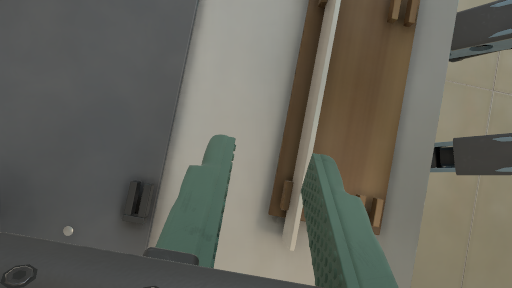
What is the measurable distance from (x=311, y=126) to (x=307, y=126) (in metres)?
0.02

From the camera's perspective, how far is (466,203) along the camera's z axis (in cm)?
120.0

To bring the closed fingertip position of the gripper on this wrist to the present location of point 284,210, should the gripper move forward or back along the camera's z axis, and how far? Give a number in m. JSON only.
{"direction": "forward", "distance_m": 0.147}

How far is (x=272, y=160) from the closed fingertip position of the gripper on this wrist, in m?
0.15

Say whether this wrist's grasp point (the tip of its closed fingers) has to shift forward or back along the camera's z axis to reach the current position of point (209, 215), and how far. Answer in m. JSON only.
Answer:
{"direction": "back", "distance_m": 0.055}

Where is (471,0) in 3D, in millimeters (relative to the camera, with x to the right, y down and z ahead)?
(766, -510, 1231)

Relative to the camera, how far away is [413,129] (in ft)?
1.04

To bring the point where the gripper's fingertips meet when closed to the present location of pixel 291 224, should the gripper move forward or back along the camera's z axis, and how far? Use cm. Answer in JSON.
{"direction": "forward", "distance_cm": 11.6}

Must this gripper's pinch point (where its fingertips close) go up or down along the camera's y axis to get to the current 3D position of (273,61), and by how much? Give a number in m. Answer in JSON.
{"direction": "up", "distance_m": 0.083}

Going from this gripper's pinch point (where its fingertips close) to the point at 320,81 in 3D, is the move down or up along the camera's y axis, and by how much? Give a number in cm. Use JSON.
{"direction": "up", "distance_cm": 5.7}

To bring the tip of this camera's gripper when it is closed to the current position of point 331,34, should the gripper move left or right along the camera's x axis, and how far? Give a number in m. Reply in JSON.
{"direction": "right", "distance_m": 0.052}

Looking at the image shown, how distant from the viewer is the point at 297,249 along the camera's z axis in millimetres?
305

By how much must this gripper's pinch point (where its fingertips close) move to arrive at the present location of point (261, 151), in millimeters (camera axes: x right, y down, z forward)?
(-1, -2, 153)

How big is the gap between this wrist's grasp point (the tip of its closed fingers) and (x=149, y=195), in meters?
0.16

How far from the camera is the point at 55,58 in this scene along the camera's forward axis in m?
0.29

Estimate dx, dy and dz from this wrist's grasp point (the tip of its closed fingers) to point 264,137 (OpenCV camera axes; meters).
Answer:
(0.002, -0.015, 0.154)

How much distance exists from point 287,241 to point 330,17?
18.1cm

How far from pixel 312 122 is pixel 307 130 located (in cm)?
1.4

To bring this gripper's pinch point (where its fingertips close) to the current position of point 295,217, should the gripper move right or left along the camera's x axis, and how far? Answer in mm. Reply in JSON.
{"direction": "right", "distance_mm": 24}

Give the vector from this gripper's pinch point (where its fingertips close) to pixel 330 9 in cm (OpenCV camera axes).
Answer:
(5.5, -11.9, 13.0)
